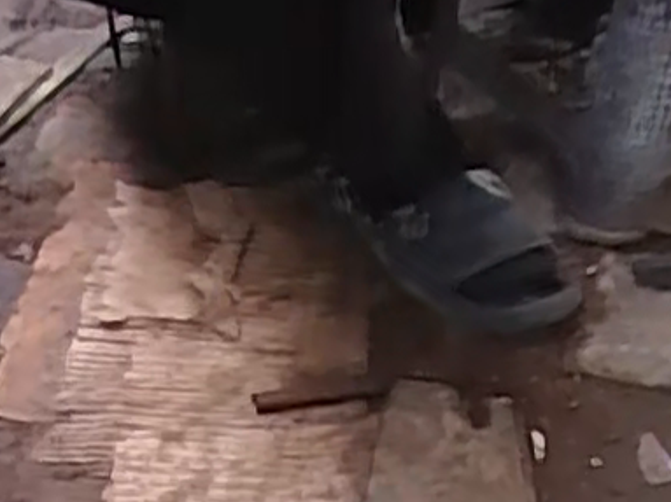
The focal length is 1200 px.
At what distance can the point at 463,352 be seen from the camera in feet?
3.146

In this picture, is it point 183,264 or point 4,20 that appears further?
point 4,20

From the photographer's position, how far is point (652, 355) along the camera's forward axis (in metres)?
0.958

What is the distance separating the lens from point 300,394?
91.8 cm

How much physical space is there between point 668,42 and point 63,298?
20.80 inches

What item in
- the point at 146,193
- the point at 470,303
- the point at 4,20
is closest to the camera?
the point at 470,303

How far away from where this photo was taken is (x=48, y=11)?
1.257m

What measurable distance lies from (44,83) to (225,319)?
350mm

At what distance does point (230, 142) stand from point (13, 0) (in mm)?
340

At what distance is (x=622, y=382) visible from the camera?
3.100 ft

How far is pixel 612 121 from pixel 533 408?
9.85 inches

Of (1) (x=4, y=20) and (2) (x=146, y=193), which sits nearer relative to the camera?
(2) (x=146, y=193)

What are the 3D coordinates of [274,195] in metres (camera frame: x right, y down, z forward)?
(-0.055, -0.050, 1.077)

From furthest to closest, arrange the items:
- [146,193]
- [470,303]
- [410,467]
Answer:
[146,193]
[470,303]
[410,467]

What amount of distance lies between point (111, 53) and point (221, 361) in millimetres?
366

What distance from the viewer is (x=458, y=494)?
84.8cm

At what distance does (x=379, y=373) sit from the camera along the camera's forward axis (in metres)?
0.964

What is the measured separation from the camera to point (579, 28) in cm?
120.3

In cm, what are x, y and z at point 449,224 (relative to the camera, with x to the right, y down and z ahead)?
(9.6, -2.2, 100.7)

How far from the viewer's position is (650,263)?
1.024 meters

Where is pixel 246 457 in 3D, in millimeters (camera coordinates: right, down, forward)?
(-65, 151, 871)

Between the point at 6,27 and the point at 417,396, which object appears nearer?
the point at 417,396

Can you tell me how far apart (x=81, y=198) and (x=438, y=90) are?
1.184 ft
